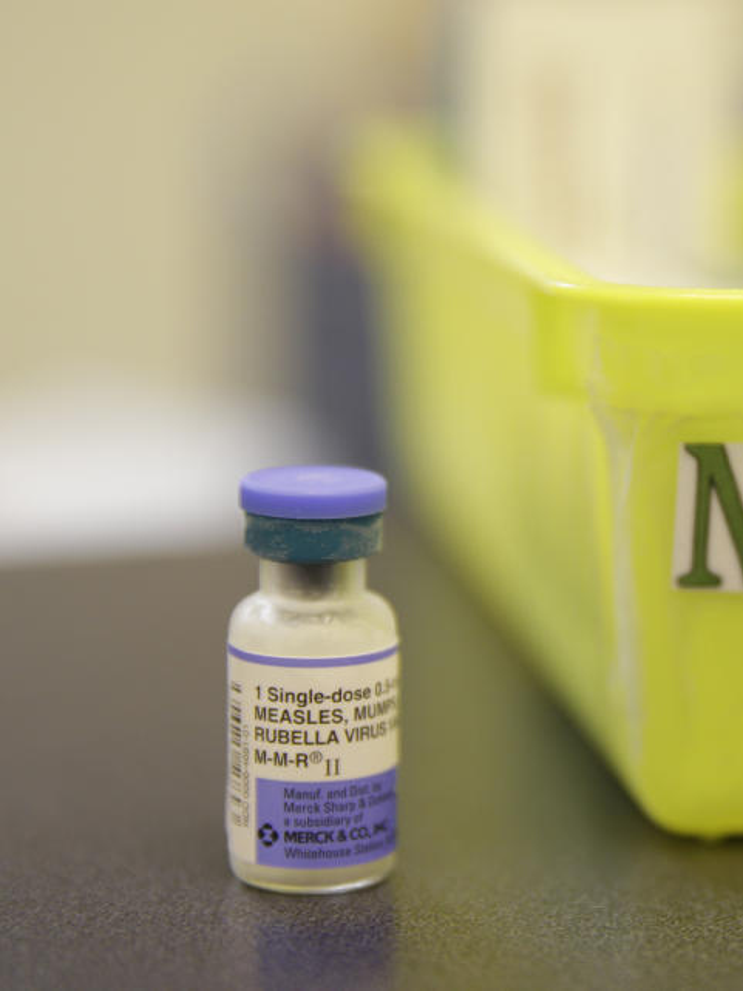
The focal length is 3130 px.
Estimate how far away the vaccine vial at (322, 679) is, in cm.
30.3
